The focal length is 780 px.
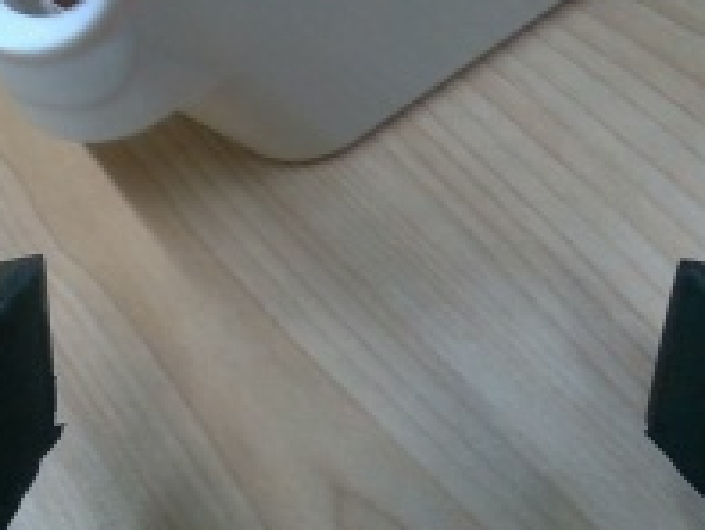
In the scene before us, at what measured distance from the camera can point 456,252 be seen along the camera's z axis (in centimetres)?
14.4

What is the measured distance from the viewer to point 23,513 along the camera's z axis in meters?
0.116

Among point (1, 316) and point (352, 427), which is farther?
point (352, 427)

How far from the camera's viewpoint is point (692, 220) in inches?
5.89

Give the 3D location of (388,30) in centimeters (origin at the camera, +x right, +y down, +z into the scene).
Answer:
(0.6, -4.0, 13.3)

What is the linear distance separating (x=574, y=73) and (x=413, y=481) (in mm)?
95

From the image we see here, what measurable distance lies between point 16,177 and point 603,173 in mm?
115

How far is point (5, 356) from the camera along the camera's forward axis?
7.7 cm

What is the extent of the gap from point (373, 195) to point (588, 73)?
0.056 metres

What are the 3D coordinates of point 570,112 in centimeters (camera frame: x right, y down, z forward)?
(4.4, -3.1, 16.2)

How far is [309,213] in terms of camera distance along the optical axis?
0.484 feet

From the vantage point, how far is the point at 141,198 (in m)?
0.148

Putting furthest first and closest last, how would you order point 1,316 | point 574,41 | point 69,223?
1. point 574,41
2. point 69,223
3. point 1,316

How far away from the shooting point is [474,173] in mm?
154

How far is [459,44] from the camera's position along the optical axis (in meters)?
0.155

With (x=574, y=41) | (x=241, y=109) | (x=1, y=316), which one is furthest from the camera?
(x=574, y=41)

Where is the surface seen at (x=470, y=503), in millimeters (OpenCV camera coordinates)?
(18, 36, 120)

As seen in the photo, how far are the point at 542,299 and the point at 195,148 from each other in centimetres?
7.3

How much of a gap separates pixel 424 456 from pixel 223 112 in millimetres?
63

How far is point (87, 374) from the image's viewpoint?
0.128m

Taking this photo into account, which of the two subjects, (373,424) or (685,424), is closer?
(685,424)

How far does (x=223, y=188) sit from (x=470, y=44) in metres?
0.057

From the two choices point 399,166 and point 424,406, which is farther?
point 399,166
